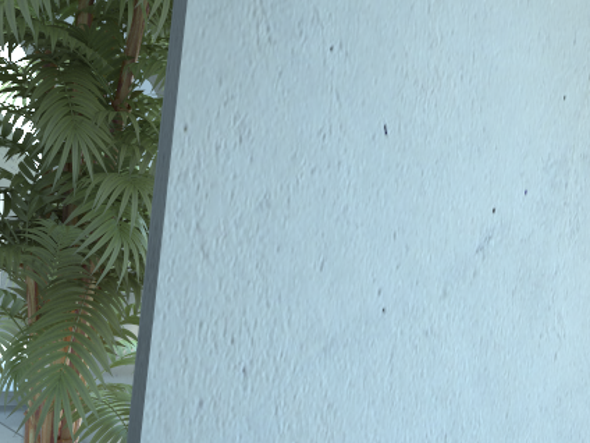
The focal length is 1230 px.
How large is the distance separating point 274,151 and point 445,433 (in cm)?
46

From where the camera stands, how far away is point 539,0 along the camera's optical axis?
64.4 inches

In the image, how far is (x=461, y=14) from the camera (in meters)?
1.56

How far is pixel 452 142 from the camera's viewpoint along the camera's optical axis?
158cm

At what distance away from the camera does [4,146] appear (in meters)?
1.27

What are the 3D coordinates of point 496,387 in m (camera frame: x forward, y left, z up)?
(1.66, -0.27, -0.23)

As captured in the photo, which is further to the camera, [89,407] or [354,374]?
[354,374]

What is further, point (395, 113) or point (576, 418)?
point (576, 418)

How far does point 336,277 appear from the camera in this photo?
1497 mm

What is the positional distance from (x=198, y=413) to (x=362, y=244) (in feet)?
0.94

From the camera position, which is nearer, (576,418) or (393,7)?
(393,7)

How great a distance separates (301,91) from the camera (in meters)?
1.44

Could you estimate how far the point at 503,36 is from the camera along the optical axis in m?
1.61

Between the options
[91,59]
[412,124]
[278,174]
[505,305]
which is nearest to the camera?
[91,59]

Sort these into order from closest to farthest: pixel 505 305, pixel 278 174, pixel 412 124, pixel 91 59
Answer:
pixel 91 59 < pixel 278 174 < pixel 412 124 < pixel 505 305

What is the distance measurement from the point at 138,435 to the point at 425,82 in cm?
55

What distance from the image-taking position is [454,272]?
5.25 ft

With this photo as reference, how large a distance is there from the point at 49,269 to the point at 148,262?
11cm

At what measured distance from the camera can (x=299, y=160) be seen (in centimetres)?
145

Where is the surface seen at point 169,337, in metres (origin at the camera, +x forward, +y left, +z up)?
(1.38, 0.14, -0.13)

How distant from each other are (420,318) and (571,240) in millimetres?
283

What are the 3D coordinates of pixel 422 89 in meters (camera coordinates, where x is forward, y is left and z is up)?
(1.54, -0.16, 0.17)

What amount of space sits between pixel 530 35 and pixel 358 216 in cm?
36
